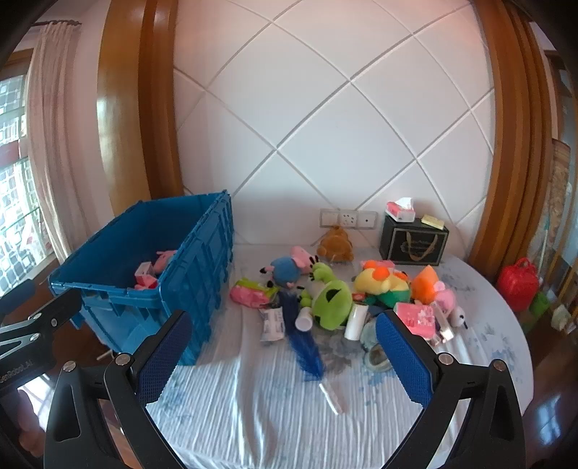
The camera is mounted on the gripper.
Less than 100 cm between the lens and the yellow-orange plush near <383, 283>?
yes
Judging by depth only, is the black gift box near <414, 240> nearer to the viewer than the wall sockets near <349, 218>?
yes
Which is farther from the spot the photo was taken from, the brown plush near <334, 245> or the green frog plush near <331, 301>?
the brown plush
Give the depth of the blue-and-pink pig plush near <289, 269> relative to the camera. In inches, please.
29.5 in
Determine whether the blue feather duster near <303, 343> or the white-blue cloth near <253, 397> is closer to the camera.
the white-blue cloth
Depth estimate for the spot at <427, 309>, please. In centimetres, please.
49.5 cm
